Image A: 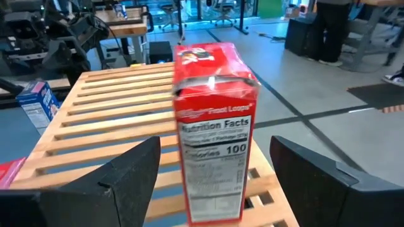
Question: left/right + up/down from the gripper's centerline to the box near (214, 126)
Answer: Left: 0.4 centimeters, up: 1.6 centimeters.

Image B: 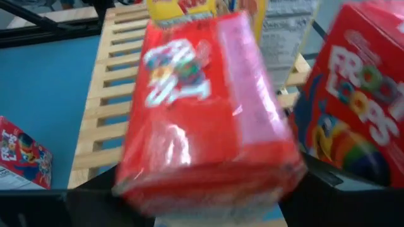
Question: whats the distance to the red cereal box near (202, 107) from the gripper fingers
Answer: 4.9 centimeters.

